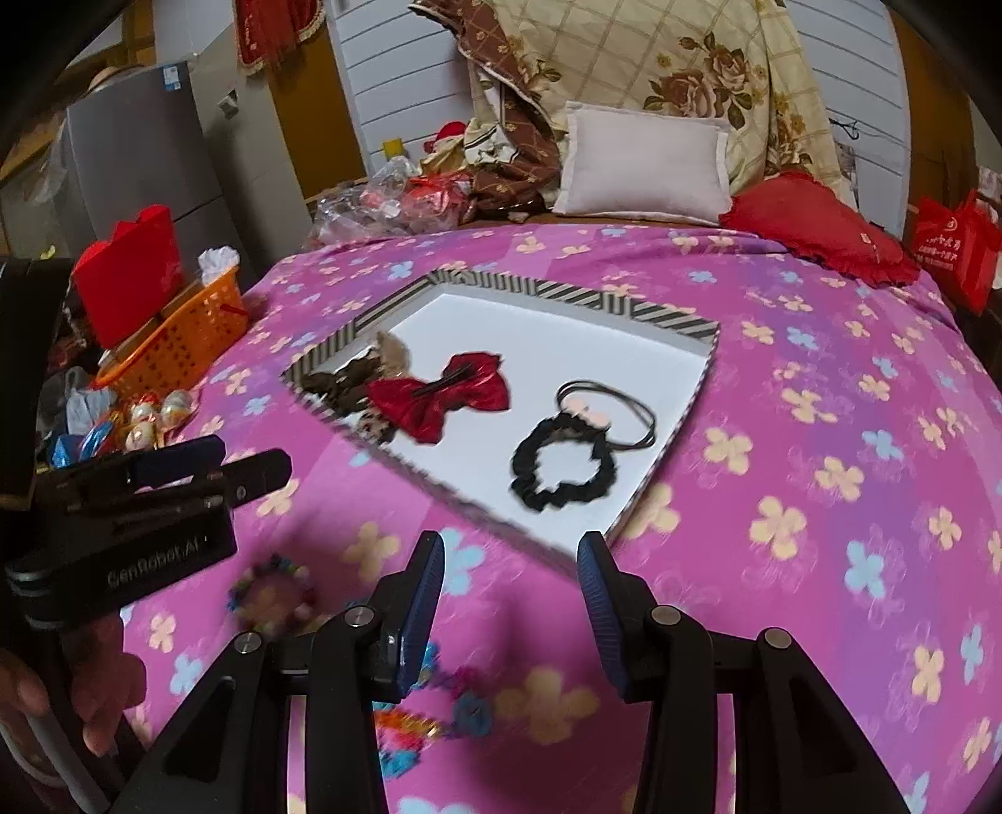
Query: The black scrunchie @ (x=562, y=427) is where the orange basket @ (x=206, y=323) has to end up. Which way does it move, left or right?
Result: right
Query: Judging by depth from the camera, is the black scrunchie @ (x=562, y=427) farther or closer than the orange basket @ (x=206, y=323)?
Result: closer
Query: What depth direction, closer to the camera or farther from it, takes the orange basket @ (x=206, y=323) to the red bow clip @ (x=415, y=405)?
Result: closer
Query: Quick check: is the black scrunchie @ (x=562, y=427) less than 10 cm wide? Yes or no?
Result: Yes.
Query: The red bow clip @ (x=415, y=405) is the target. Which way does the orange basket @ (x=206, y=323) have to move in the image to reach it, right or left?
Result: right
